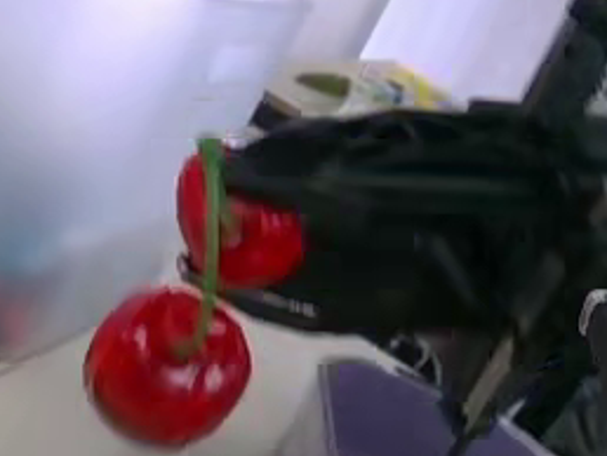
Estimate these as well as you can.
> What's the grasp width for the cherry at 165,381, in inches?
Approx. 1 inch.
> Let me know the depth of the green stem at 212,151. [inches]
Approx. 7 inches.
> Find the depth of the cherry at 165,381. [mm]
Approx. 144 millimeters.
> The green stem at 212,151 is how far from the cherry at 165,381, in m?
Approx. 0.05 meters.
